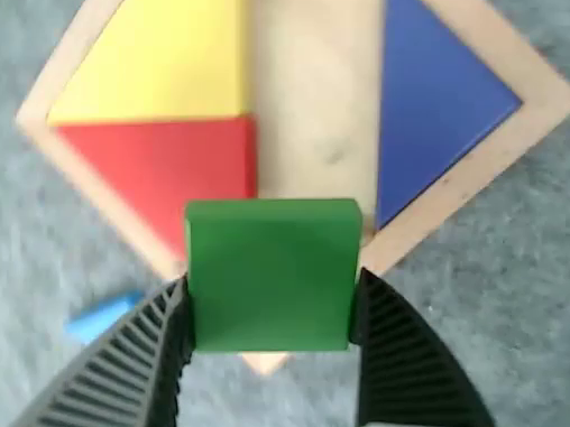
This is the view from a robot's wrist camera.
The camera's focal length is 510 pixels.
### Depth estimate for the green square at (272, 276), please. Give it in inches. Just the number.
4.4

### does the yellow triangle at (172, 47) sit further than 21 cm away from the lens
No

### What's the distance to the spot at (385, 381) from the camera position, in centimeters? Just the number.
8.9

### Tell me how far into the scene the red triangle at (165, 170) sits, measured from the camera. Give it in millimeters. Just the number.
160

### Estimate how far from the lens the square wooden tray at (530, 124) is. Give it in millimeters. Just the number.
131

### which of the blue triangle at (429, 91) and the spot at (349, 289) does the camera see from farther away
blue triangle at (429, 91)

